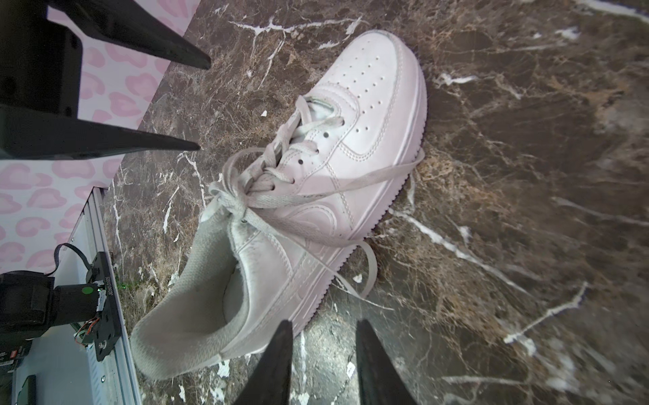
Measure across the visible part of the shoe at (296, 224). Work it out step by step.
Physical size ≈ 24.3 cm
Edge pixels: (225, 359), (397, 37)
Size in the image = sqrt((397 - 225)^2 + (359 - 37)^2) = 365 px
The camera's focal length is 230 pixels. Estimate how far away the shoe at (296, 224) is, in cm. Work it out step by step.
Depth = focal length * physical size / size in the image = 230 * 24.3 / 365 = 15.3 cm
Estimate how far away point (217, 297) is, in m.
0.196
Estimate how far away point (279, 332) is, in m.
0.083
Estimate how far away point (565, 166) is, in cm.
14.4
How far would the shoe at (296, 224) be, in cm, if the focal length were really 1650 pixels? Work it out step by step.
Depth = focal length * physical size / size in the image = 1650 * 24.3 / 365 = 109.8 cm
